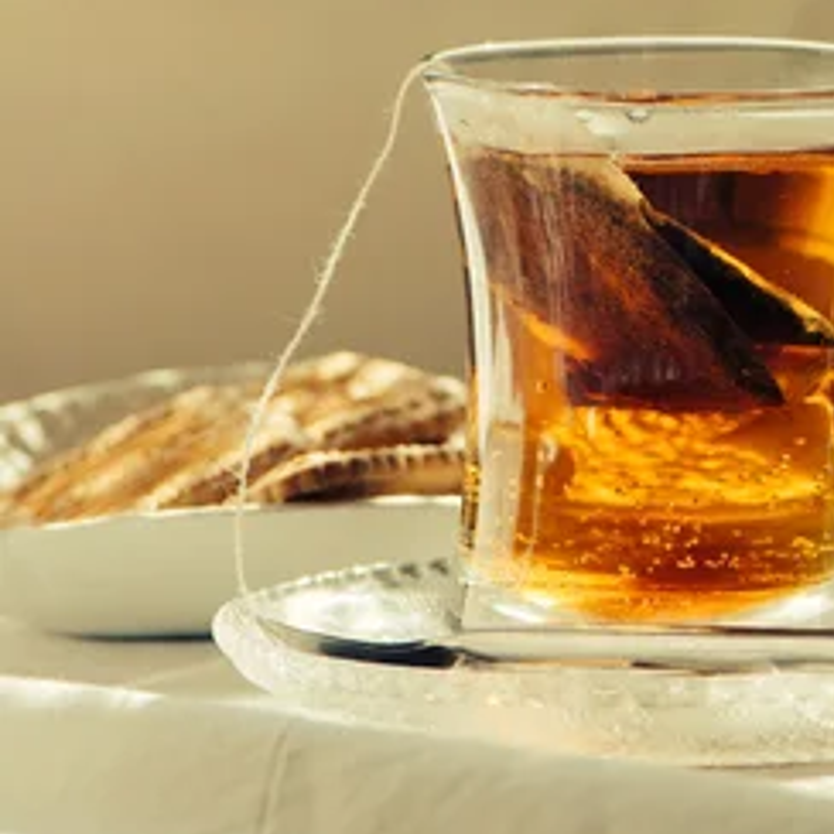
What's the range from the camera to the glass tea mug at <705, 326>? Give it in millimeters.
Its depth is about 721 millimeters.
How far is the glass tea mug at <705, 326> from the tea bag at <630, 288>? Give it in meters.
Roughly 0.013 meters.
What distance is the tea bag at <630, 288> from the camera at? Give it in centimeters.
About 72.2 centimeters from the camera.
